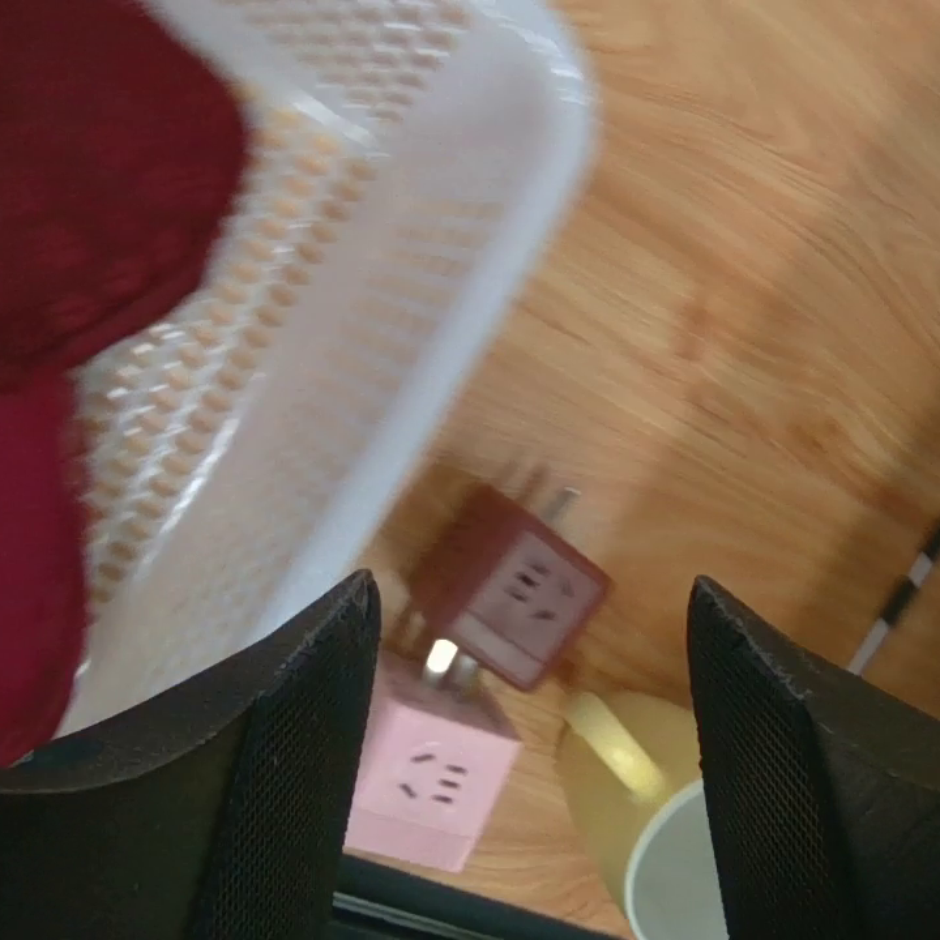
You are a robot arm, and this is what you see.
(1) Is the yellow cup at a distance of less than 10cm from the tips of the gripper fingers?
Solution: no
(2) How much do the fingers need to go left or right to get in line with the dark red plug cube near (515, 598) (centimeters)? Digits only. Positive means right.
Solution: -0.8
(3) For alignment with the bra, is a left correction of the hand required?
Solution: yes
(4) How far is the pink plug cube near (426, 774) from the end effector fingertips (centimeters)? Digits only.
Solution: 20.0
